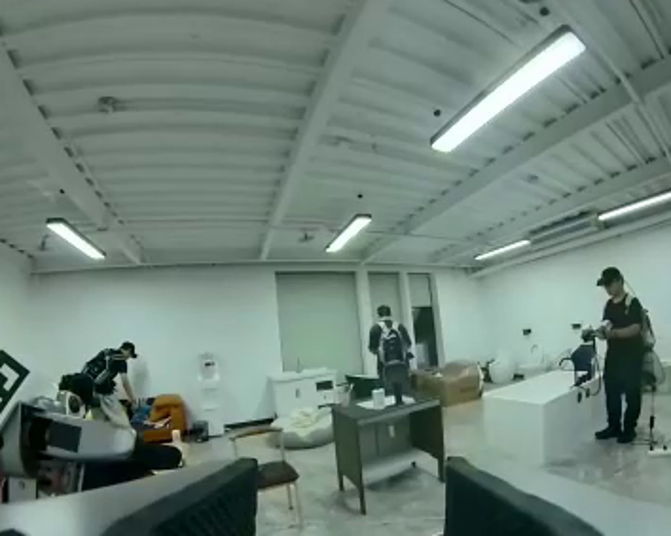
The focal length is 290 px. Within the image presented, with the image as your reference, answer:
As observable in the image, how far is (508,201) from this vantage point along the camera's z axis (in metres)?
3.739

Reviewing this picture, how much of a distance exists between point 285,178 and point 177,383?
3.613 metres

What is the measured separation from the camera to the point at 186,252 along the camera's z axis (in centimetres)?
457.6

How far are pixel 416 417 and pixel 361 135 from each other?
2.529m

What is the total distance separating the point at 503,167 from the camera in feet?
8.817

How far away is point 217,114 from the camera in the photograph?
6.528 feet

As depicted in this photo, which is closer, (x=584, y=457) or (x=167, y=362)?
(x=584, y=457)

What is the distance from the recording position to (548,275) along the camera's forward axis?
5.026 metres

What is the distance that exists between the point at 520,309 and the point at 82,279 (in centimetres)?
852.6

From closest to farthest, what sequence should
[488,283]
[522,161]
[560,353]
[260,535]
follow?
[260,535] → [522,161] → [560,353] → [488,283]

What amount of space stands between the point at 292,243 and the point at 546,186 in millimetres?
3885

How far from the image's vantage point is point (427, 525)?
1.329 meters

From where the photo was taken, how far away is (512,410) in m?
2.154

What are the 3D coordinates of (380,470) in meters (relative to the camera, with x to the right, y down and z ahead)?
(0.361, 1.637, 1.932)

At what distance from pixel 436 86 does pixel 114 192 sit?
3.125 meters

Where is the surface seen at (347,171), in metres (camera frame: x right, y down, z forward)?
(0.122, -1.004, 2.959)

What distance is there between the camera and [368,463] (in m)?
2.054

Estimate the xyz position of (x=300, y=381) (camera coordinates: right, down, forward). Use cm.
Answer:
(-58.3, 182.2, 433.7)

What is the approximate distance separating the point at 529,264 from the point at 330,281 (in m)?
4.280

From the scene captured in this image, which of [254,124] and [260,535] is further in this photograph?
[254,124]

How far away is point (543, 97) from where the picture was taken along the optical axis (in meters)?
1.879

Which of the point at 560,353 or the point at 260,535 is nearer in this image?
the point at 260,535

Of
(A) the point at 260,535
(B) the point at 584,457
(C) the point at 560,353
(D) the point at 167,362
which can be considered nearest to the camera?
(A) the point at 260,535
